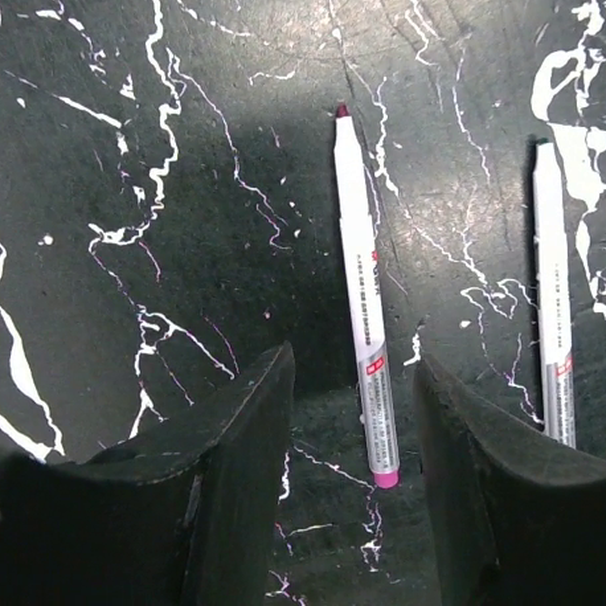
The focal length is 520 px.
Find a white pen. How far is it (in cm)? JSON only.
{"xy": [356, 221], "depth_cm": 15.8}
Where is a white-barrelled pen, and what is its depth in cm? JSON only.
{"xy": [553, 269], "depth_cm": 17.0}
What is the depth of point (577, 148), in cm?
16.5
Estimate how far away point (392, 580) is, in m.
0.216
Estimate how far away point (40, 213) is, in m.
0.154
